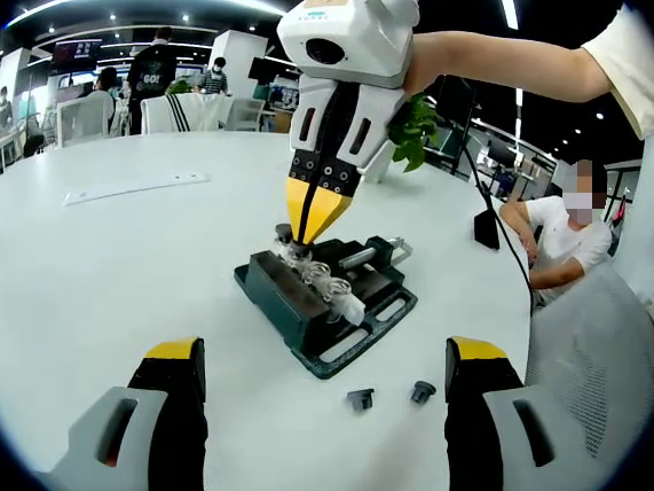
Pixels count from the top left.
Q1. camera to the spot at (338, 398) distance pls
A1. Approximately 15.2 cm.

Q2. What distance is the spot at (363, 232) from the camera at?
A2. Approximately 39.5 cm.

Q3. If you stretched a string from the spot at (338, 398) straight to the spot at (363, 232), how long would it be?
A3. Approximately 28.2 cm.

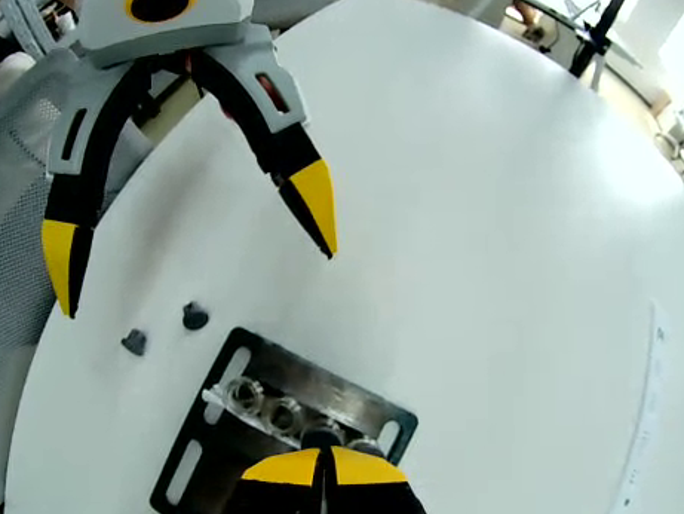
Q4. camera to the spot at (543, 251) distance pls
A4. Approximately 25.1 cm.

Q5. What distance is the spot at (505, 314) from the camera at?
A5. Approximately 22.4 cm.

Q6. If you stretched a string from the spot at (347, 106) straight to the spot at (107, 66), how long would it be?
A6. Approximately 24.3 cm.

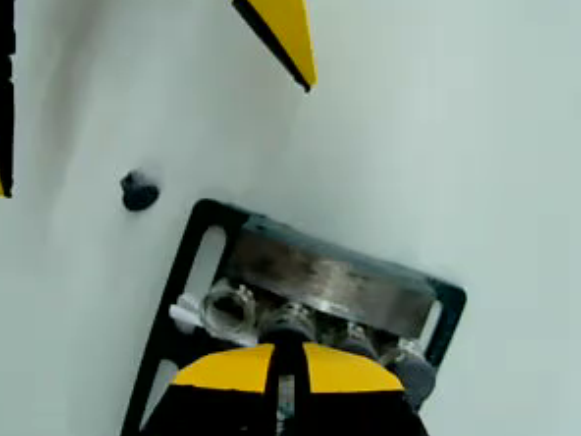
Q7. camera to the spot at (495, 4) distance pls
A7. Approximately 19.2 cm.

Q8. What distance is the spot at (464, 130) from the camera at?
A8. Approximately 19.6 cm.

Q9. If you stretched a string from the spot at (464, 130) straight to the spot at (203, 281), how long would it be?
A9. Approximately 15.0 cm.

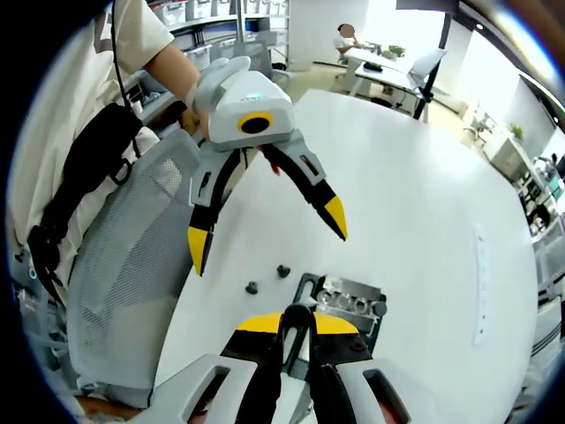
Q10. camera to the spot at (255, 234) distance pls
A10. Approximately 30.6 cm.

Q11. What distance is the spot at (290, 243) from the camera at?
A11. Approximately 30.0 cm.

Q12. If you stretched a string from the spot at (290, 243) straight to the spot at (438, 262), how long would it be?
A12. Approximately 29.2 cm.

